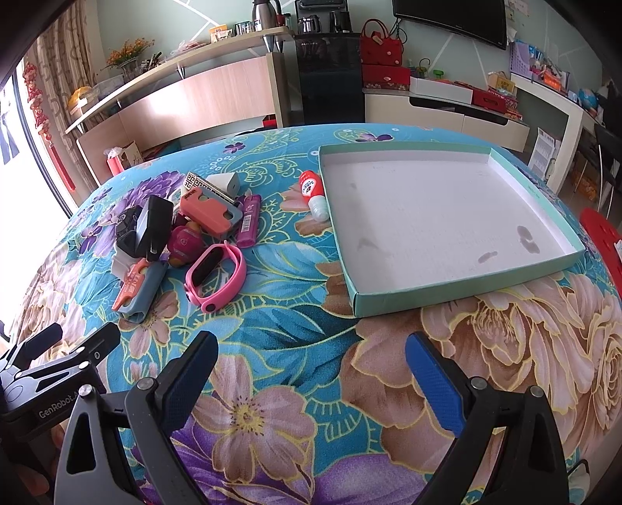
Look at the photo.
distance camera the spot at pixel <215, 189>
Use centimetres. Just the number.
25.2
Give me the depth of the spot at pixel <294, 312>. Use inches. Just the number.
6.7
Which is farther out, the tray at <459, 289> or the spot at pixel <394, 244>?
spot at pixel <394, 244>
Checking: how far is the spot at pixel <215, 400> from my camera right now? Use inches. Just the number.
5.2
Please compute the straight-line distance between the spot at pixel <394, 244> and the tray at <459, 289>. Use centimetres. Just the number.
7.4
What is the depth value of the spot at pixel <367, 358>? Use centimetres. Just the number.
14.3
